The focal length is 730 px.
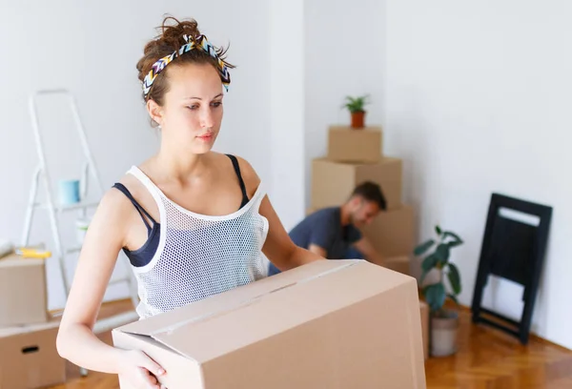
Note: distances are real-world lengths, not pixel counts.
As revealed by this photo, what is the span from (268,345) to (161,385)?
17cm

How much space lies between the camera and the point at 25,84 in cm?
396

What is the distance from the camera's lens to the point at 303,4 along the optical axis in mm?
4199

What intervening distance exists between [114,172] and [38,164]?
44cm

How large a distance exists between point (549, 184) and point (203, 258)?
8.69 feet

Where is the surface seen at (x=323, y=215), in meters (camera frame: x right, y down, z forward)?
(0.18, 0.10, 3.43)

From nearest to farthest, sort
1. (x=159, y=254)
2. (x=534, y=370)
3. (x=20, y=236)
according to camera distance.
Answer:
1. (x=159, y=254)
2. (x=534, y=370)
3. (x=20, y=236)

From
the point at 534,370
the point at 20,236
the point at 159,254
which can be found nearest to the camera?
the point at 159,254

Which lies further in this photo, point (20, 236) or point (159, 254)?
point (20, 236)

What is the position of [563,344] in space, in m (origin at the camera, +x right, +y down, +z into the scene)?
(1.40, 0.76, 3.68)

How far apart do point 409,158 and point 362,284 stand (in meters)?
3.23

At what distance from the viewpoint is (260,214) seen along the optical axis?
1.58 m

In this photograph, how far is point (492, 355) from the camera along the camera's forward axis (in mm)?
3625

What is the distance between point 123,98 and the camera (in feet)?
13.9

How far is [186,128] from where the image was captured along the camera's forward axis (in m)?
1.37

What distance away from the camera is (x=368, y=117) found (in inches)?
180

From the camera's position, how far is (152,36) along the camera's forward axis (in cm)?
435

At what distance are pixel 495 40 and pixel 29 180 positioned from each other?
2.63 m

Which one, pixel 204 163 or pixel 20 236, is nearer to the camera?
pixel 204 163

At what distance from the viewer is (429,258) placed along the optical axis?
3691 millimetres

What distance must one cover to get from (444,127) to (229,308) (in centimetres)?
318

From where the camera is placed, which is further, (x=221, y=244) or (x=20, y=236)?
(x=20, y=236)

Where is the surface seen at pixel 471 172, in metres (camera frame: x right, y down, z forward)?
(1.03, -0.12, 4.07)
